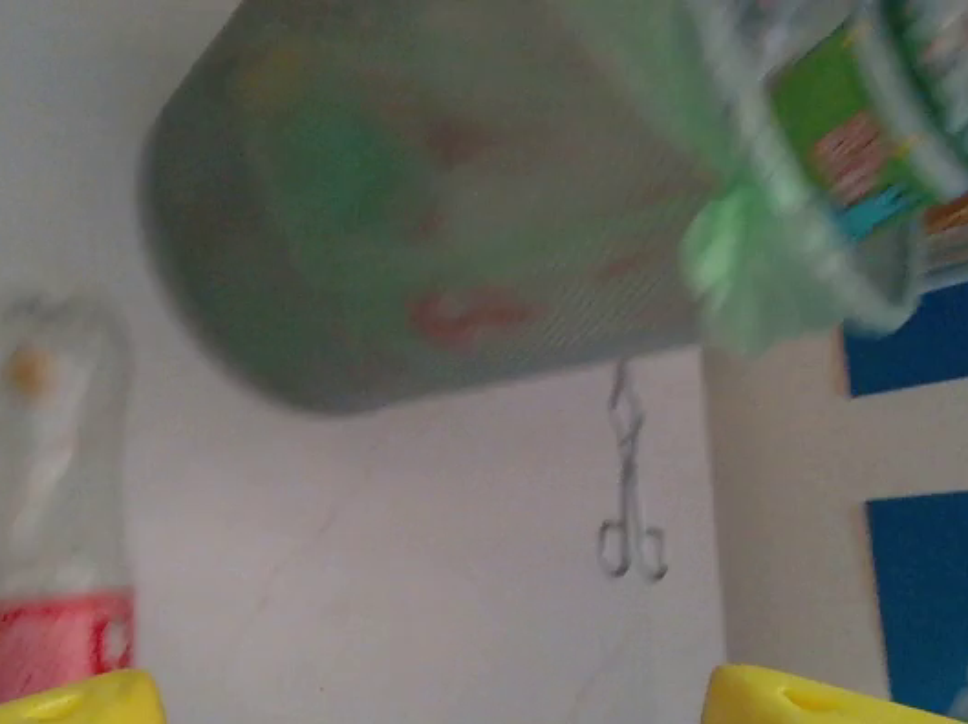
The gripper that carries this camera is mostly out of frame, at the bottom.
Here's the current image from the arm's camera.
is the red-labelled bottle more right than the gripper fingers
(yes/no) no
